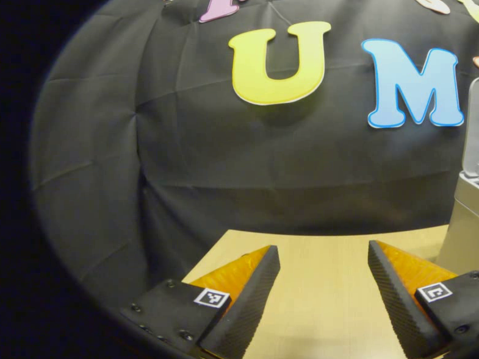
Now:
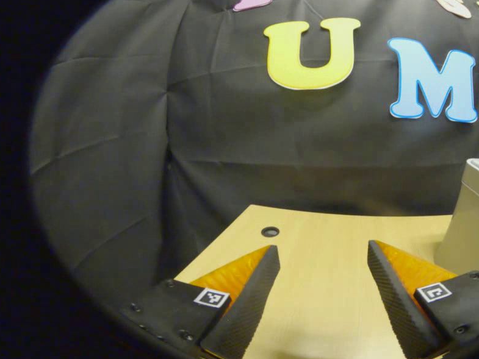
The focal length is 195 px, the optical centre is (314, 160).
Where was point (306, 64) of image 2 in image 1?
[273, 75]
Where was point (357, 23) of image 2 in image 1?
[327, 26]
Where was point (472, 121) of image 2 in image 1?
[459, 124]
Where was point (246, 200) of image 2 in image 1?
[224, 226]
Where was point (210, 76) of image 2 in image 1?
[177, 94]
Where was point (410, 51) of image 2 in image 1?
[386, 53]
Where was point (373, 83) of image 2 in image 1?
[348, 91]
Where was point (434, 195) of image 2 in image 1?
[424, 208]
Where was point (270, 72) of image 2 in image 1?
[235, 87]
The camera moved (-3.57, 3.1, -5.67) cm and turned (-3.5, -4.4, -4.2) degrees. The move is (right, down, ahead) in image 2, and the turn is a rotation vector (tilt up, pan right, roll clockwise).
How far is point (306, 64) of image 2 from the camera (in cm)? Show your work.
In image 1: (273, 75)
Lens distortion: too large to triangulate
Estimated depth ~ 59.4 cm
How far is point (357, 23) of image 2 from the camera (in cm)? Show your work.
In image 1: (327, 26)
Lens distortion: too large to triangulate
Estimated depth ~ 52.4 cm
